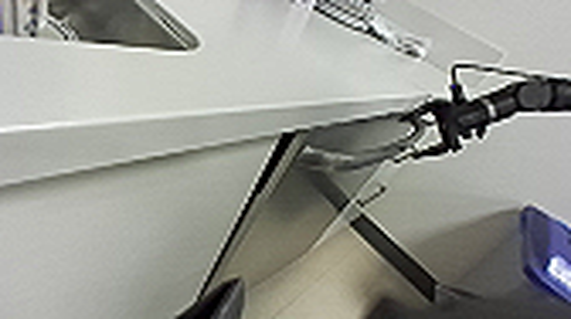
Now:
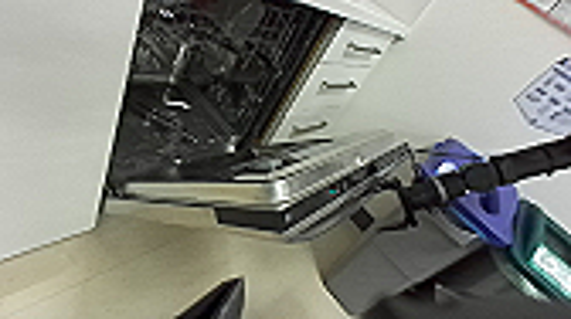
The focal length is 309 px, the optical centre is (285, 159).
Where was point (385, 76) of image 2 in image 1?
hidden
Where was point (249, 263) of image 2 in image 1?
out of view
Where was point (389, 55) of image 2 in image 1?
hidden
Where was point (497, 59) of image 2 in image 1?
out of view
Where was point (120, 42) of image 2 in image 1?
[236, 183]
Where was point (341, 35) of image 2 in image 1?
hidden
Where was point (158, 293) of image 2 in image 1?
out of view
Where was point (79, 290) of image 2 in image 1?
out of view
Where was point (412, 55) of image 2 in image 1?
hidden
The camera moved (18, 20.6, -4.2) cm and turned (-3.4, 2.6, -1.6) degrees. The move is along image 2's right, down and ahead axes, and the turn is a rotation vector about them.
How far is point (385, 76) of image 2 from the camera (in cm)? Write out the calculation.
In image 1: hidden, so can't triangulate
Depth ≈ 137.2 cm
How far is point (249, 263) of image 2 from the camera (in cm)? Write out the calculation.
In image 1: out of view, so can't triangulate
Depth ≈ 118.7 cm
